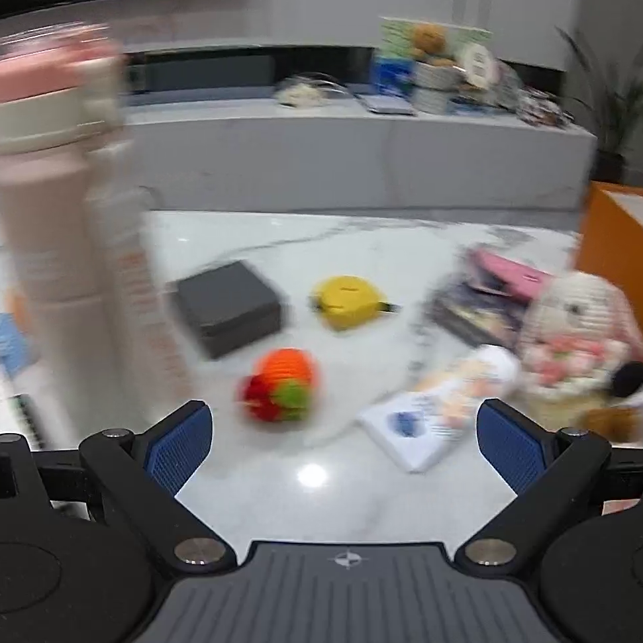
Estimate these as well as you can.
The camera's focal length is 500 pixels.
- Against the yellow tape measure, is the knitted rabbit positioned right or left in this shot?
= right
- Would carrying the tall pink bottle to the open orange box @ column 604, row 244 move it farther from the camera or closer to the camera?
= farther
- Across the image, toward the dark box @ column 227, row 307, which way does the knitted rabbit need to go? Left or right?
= left
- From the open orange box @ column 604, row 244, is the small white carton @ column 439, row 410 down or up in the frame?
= down
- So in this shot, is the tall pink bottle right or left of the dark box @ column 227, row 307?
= left
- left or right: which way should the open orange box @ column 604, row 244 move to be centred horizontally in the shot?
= left
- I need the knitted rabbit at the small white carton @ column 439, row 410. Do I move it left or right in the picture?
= left
